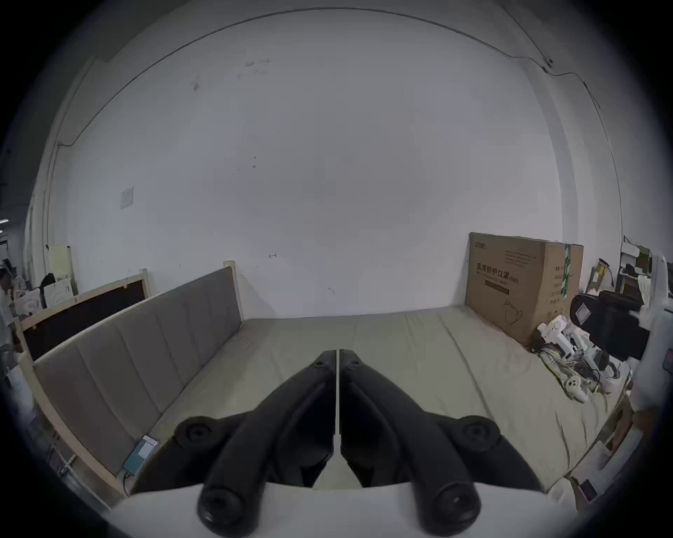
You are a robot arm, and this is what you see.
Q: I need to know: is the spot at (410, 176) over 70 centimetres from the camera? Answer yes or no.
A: yes
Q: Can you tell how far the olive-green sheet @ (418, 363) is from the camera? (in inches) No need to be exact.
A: approximately 27 inches
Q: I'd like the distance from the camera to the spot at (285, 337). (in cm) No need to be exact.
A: approximately 96 centimetres
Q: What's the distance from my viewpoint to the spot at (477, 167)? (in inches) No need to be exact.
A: approximately 40 inches
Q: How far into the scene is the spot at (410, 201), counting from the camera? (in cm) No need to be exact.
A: approximately 107 centimetres
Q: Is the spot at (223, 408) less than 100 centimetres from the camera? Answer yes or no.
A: yes
